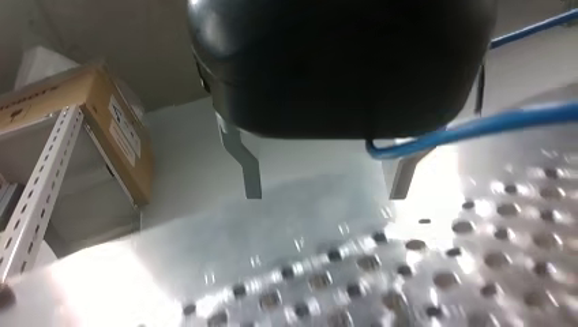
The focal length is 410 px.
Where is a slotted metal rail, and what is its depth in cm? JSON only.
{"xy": [37, 184], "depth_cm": 82.6}
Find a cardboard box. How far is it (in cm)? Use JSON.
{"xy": [96, 123], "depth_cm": 121.0}
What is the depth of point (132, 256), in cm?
19.4
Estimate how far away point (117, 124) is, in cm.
141.2
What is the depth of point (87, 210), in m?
1.330
